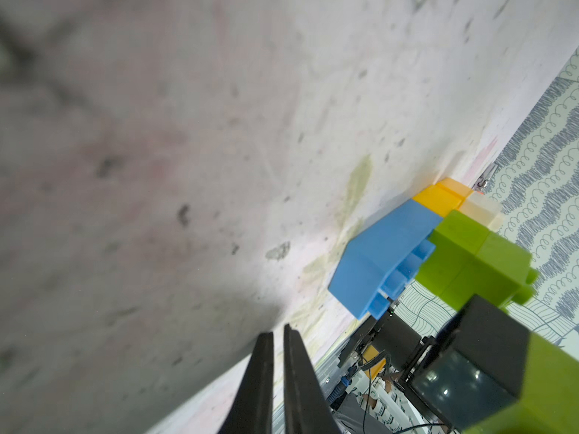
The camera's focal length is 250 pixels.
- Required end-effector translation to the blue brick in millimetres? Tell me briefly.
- Travel 45 millimeters to the right, 24 millimeters up and 22 millimeters forward.
